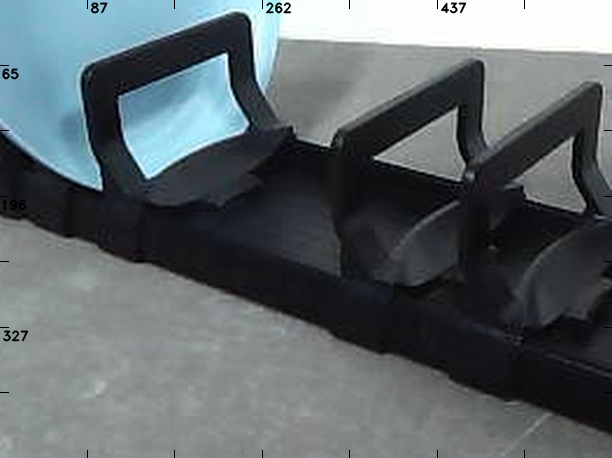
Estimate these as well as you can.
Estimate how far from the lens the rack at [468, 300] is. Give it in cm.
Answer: 36.5 centimeters
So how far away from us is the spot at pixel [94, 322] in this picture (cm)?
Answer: 40.8 centimeters
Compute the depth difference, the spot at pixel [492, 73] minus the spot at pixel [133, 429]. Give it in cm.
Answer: 32.1 centimeters
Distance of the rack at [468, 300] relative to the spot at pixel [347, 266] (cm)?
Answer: 4.9 centimeters
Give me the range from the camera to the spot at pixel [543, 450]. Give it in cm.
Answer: 33.6 centimeters
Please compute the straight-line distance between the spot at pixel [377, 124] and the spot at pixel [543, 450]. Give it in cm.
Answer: 13.1 centimeters
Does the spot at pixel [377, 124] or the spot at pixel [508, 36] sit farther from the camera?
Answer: The spot at pixel [508, 36]
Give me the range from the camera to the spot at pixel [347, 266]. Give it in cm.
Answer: 38.9 centimeters
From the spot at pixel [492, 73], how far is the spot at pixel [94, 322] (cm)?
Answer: 35.1 centimeters
